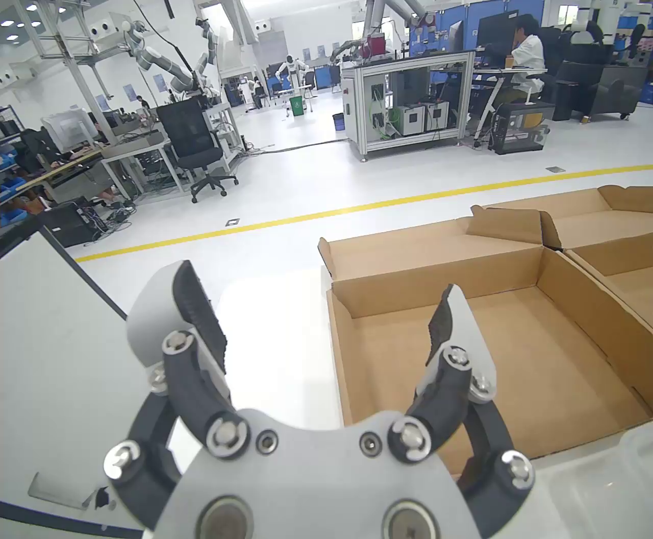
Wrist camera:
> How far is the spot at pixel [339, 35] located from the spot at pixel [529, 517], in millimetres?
I'd say 6779 mm.
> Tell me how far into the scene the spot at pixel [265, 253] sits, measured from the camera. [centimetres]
187.2 cm or so.
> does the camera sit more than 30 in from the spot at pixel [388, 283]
No.
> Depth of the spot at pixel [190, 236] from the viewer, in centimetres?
Its depth is about 231.8 cm.
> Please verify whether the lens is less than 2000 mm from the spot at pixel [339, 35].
No.
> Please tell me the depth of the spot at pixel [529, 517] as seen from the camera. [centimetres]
Close to 17.6 cm.
